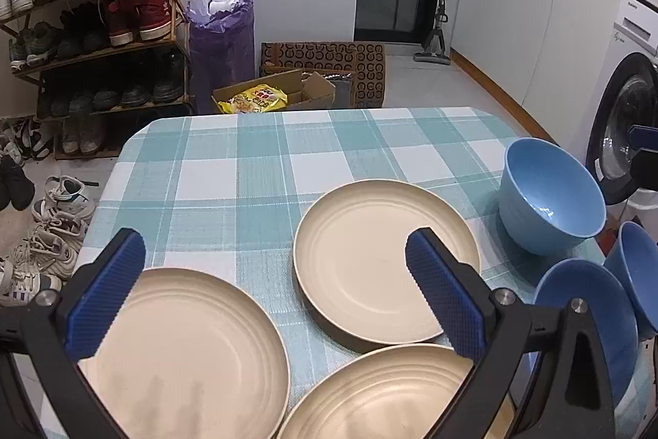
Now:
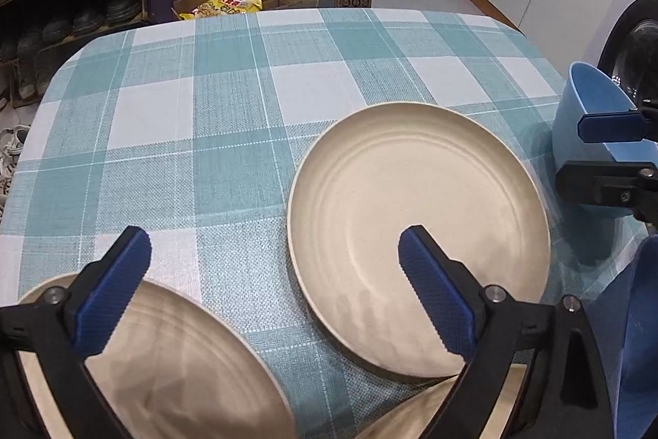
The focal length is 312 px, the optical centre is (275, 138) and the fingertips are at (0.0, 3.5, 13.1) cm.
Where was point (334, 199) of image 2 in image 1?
[324, 241]
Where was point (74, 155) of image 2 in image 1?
[149, 201]
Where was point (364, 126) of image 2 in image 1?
[348, 195]
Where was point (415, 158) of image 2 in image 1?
[383, 217]
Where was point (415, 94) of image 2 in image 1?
[391, 174]
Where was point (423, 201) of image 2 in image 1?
[388, 245]
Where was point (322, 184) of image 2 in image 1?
[317, 230]
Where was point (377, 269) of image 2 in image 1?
[353, 286]
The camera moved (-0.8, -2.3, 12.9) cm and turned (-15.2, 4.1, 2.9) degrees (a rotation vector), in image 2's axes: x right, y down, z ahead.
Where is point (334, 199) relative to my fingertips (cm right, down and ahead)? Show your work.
Match in image 1: (324, 241)
Lens distortion: too large to triangulate
Estimated depth ≈ 20.7 cm
Right of the camera = (x - centre x) × depth / focal length = (334 - 275) × 20.7 / 312 = 3.9 cm
Down from the camera = (y - centre y) × depth / focal length = (199 - 138) × 20.7 / 312 = 4.0 cm
From the fingertips = (right, down, depth) - fingertips = (3.9, 4.0, 20.7) - (0.0, 3.5, 13.1) = (3.9, 0.5, 7.6) cm
Would closing now pinch that exact spot? no
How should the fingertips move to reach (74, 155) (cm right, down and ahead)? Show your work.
Match in image 1: (149, 201)
Lens distortion: too large to triangulate
Estimated depth ≈ 23.1 cm
Right of the camera ≈ -17.6 cm
Down from the camera ≈ 1.5 cm
From the fingertips = (right, down, depth) - fingertips = (-17.6, 1.5, 23.1) - (0.0, 3.5, 13.1) = (-17.6, -2.0, 10.0) cm
Would closing now pinch that exact spot? no
